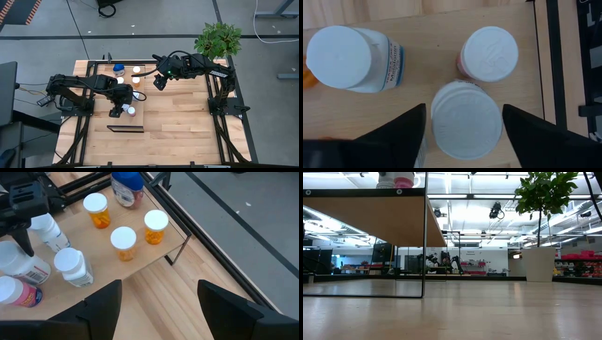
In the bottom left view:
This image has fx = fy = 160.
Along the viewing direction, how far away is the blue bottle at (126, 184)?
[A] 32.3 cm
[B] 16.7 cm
A

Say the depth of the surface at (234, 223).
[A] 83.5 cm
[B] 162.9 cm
B

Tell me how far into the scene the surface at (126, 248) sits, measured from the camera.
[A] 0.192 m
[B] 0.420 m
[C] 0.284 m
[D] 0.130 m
C

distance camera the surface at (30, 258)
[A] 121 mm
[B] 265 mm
B

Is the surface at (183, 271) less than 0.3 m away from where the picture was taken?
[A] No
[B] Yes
A

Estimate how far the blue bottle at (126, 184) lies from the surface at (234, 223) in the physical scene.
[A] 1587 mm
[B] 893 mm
A

